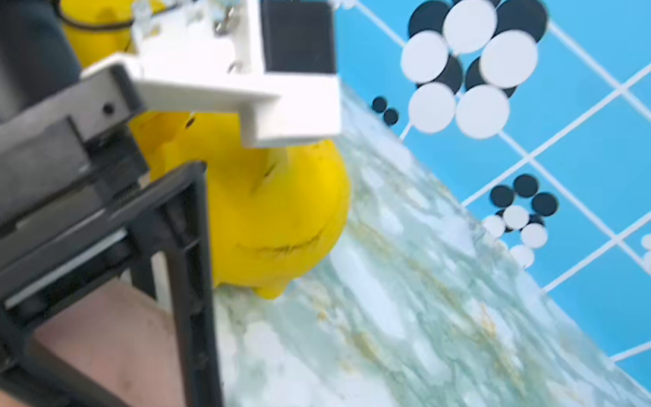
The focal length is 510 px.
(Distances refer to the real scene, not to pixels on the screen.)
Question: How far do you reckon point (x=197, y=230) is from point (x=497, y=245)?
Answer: Close to 578 mm.

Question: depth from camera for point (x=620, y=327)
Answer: Approximately 609 mm.

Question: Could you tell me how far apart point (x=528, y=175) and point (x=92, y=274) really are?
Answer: Straight line: 585 mm.

